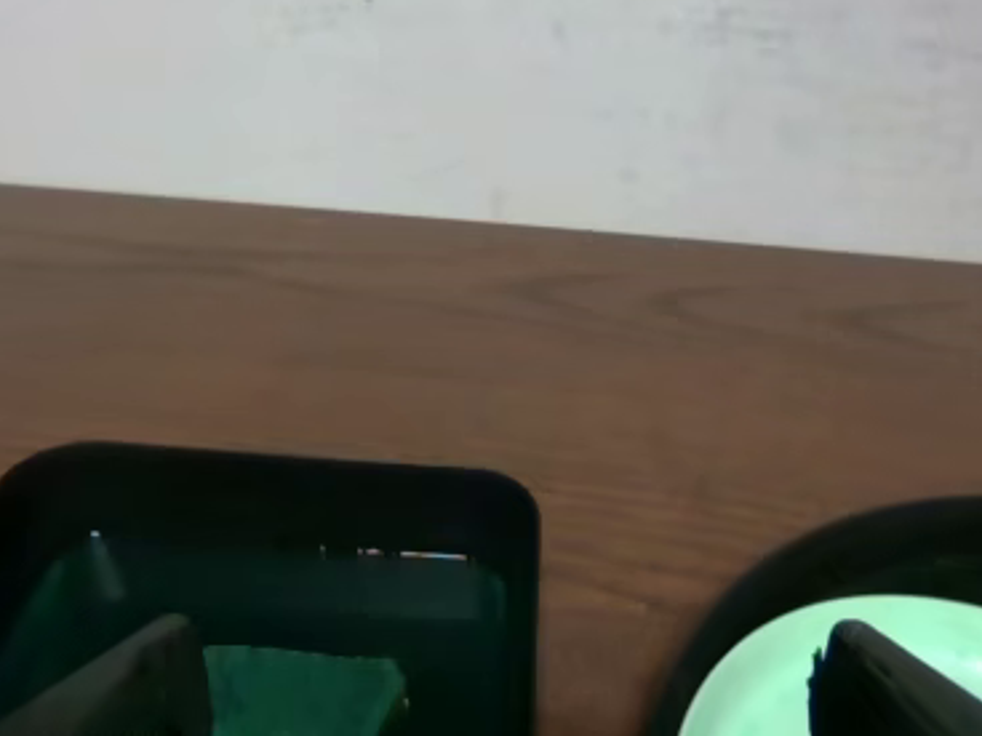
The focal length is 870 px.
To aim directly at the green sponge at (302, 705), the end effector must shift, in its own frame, down.
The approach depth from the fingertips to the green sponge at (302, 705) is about 10.3cm.
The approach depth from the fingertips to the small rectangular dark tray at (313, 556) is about 19.2cm.
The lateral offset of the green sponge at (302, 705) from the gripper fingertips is 5.8cm left.
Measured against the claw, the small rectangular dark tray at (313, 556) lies left.
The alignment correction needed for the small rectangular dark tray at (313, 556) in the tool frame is 7.6cm left and 14.0cm down.
